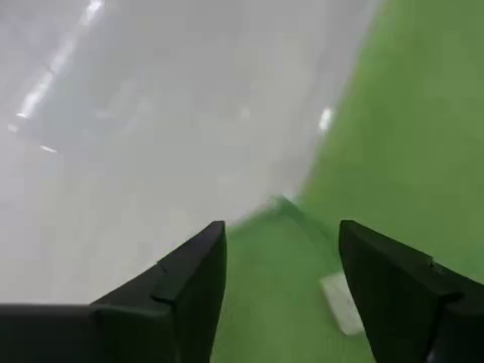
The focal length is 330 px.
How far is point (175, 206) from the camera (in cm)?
16.5
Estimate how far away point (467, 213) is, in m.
0.145
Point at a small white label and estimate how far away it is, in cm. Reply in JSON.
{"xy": [343, 301], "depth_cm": 13.8}
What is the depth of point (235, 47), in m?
0.197
